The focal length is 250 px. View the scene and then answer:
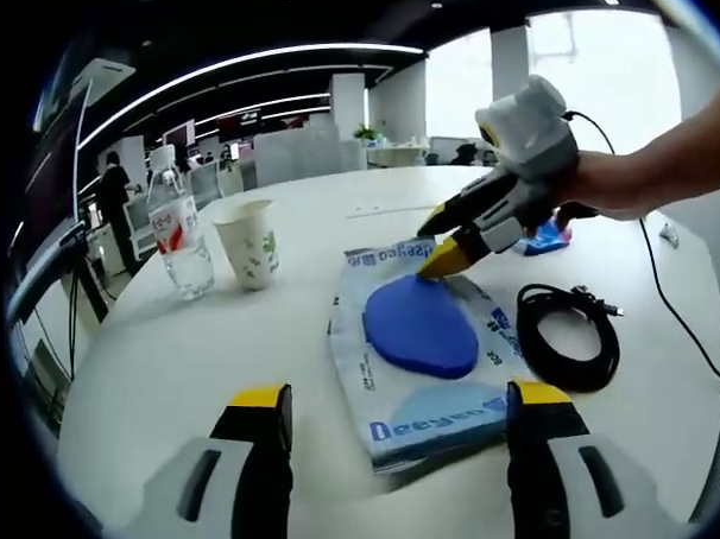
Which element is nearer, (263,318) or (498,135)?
(498,135)

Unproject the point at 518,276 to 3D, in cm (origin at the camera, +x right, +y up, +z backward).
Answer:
(16.9, -0.6, -23.1)

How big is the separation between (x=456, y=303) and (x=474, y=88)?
3816mm

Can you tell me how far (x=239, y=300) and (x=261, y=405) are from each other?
179 mm

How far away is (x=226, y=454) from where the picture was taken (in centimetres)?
5.3

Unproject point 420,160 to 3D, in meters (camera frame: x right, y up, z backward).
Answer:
(0.597, 1.142, -2.403)

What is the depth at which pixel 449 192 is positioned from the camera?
55.6 centimetres

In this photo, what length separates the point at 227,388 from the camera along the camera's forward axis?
146 millimetres

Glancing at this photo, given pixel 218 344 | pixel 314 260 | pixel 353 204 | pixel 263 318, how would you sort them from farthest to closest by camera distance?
1. pixel 353 204
2. pixel 314 260
3. pixel 263 318
4. pixel 218 344

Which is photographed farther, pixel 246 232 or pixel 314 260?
pixel 314 260

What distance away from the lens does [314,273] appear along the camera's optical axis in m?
0.273

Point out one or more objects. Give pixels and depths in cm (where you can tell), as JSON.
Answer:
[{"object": "water bottle", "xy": [177, 232]}, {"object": "clear plastic package", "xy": [436, 414]}, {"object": "round white bench", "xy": [165, 368]}, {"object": "coiled black cable", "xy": [570, 335]}, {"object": "paper cup", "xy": [247, 242], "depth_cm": 22.4}]

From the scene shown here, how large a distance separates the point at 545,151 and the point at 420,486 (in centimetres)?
22.7

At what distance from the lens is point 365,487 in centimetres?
8.8

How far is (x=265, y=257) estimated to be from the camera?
243mm

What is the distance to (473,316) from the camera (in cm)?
17.7

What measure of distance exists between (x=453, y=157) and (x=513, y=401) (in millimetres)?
2827

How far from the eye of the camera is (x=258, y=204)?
10.42 inches
